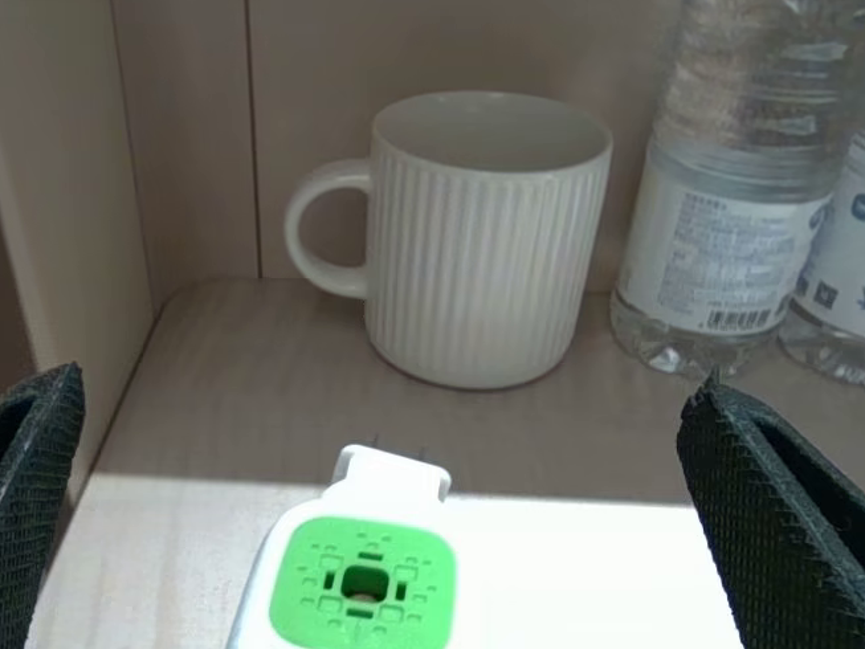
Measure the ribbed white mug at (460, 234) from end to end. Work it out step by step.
Physical span ~ 12.3 cm
Edge pixels: (290, 198), (589, 263)
Apparent span = sqrt((589 - 290)**2 + (263 - 198)**2) = 306 px
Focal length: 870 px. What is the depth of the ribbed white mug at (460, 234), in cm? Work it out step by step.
Distance = focal length * physical span / apparent span = 870 * 12.3 / 306 = 35.0 cm
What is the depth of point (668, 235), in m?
0.341
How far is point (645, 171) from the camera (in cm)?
34.5
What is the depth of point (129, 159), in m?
0.380
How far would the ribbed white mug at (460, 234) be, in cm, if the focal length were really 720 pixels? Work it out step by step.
Distance = focal length * physical span / apparent span = 720 * 12.3 / 306 = 28.9 cm
